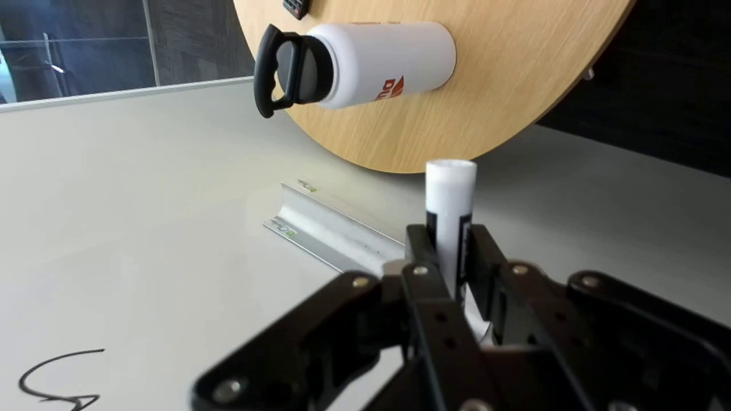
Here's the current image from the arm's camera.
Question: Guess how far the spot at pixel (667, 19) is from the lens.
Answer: approximately 36.4 inches

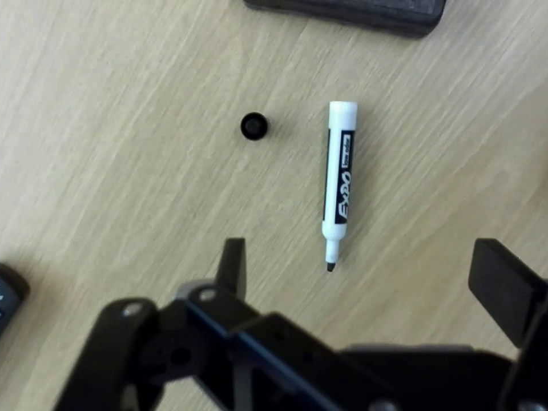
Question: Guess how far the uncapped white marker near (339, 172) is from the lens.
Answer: approximately 11.3 inches

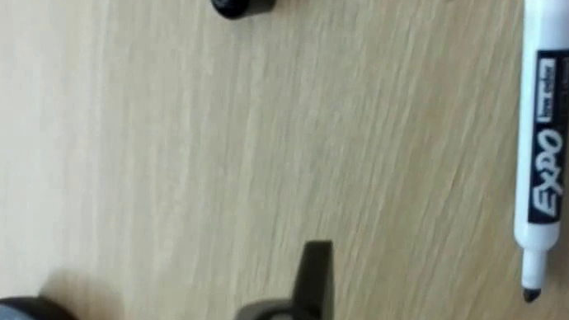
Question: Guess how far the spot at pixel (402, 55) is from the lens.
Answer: approximately 9.7 inches

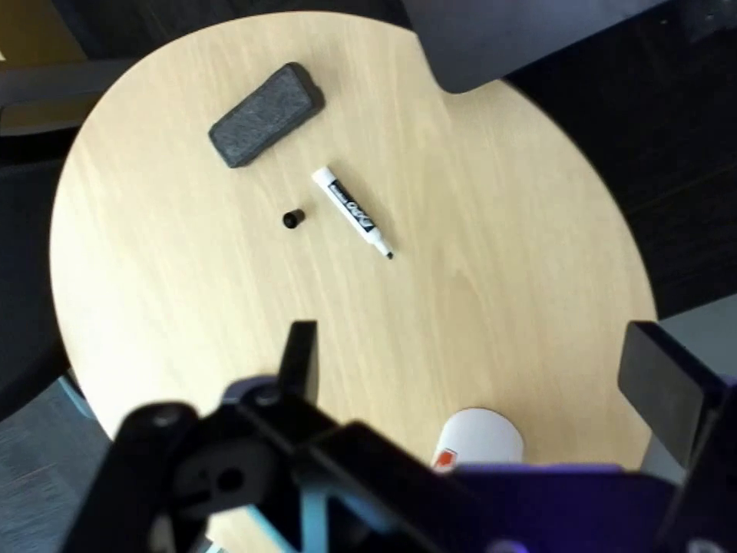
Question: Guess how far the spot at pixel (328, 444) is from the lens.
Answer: approximately 3.7 inches

